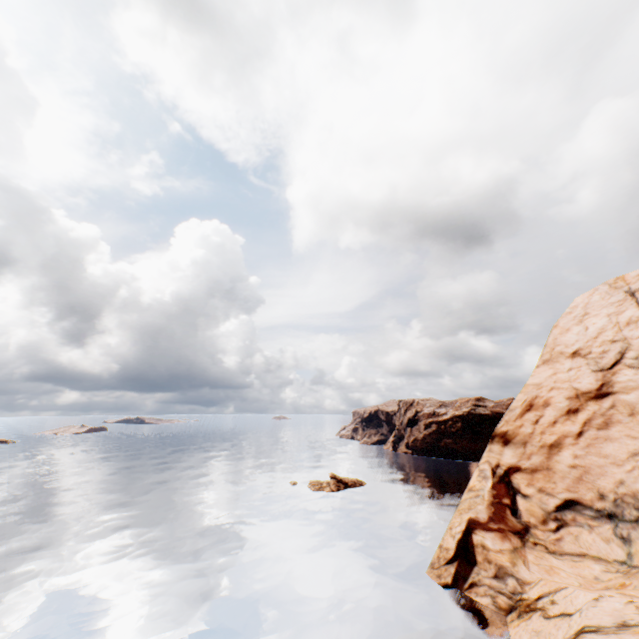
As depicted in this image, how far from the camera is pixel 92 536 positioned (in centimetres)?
3478

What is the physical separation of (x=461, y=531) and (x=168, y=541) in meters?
29.2

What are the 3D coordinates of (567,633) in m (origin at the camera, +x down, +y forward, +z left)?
(16.06, 16.34, -12.69)

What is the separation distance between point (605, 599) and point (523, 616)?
5.25 m

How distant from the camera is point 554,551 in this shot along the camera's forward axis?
25.6 metres

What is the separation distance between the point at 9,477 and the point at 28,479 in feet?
18.2

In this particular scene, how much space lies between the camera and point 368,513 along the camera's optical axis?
4203 cm

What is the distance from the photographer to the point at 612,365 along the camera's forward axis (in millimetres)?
30188

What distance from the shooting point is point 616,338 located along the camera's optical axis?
102ft

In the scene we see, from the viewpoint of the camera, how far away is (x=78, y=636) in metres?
19.9

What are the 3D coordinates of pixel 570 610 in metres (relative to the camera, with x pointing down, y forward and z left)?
(16.64, 18.27, -14.36)

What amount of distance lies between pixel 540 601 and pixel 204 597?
23.1m

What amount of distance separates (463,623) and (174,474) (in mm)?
60115

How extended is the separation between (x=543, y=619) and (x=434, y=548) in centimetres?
1387

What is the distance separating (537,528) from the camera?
28203mm

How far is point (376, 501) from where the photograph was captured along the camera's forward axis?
47.1 m

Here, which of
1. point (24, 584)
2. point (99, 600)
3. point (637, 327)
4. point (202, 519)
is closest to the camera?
point (99, 600)

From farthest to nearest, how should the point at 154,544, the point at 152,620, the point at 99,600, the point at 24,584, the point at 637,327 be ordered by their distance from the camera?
the point at 154,544, the point at 637,327, the point at 24,584, the point at 99,600, the point at 152,620

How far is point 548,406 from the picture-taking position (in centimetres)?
3272

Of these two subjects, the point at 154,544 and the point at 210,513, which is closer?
the point at 154,544

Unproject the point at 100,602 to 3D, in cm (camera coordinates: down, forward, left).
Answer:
(2058, 2323, 1594)

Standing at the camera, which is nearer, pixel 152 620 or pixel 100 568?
pixel 152 620

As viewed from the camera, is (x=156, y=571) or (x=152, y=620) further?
(x=156, y=571)
